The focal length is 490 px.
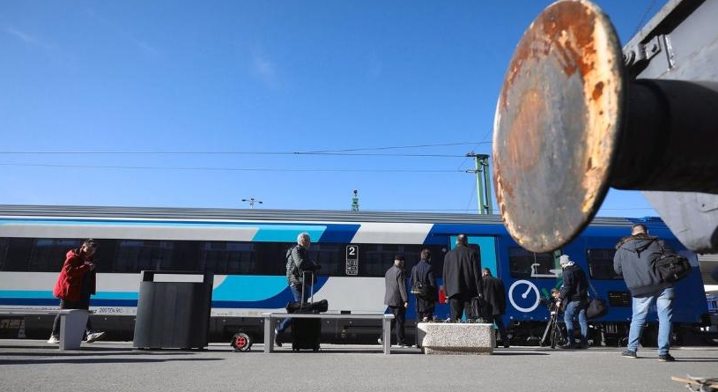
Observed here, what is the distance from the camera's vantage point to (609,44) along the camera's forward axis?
1.27m

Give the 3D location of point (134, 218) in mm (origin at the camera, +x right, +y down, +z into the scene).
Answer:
(-5343, 547, 11703)

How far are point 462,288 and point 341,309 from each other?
451 cm

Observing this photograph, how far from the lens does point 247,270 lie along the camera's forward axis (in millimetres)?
11290

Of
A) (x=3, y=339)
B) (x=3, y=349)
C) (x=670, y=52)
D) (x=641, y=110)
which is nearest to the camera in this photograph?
(x=641, y=110)

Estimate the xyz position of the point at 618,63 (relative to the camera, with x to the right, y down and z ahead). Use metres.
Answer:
(0.65, -0.33, 1.24)

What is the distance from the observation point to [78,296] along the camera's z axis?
7114mm

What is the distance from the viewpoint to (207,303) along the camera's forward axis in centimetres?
666

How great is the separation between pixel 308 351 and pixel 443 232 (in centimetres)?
618

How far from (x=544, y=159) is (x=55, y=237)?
12.5 m

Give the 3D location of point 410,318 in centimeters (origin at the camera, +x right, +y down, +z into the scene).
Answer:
(117, 275, 1106)

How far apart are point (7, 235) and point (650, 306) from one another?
12.8 metres

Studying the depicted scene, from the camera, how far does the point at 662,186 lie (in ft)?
4.78

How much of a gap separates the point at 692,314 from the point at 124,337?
12827 mm

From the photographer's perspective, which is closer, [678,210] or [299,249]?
[678,210]

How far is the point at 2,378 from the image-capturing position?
321 centimetres

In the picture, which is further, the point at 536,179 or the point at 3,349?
the point at 3,349

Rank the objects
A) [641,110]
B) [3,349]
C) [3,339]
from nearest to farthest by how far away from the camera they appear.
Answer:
1. [641,110]
2. [3,349]
3. [3,339]

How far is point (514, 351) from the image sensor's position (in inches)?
294

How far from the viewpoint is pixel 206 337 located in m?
6.62

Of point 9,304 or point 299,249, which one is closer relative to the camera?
point 299,249

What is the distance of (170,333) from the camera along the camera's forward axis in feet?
21.0

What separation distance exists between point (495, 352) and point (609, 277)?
6.25 metres
